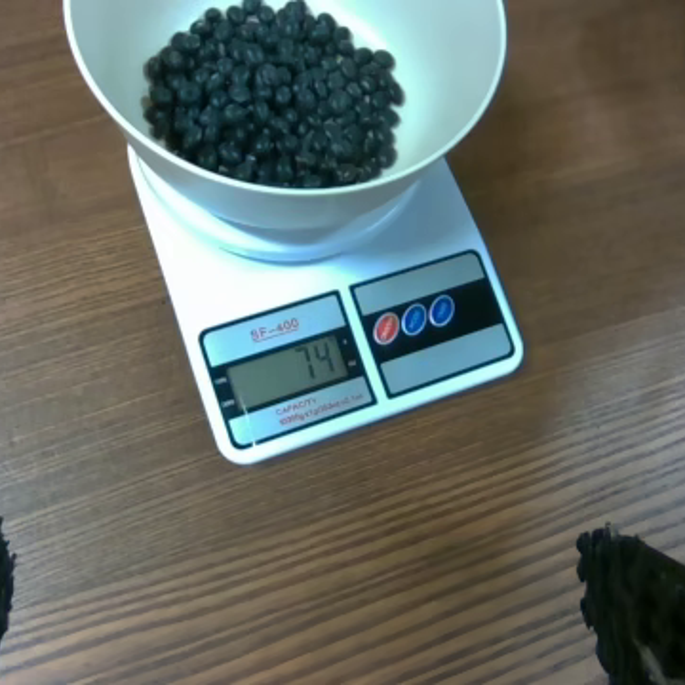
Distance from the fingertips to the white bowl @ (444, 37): 25.8 centimetres.
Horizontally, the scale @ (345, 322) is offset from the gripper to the right.
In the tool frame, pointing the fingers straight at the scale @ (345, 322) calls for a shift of 1.6 centimetres right and 4.5 centimetres down.
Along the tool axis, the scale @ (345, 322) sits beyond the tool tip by 19.0 centimetres.
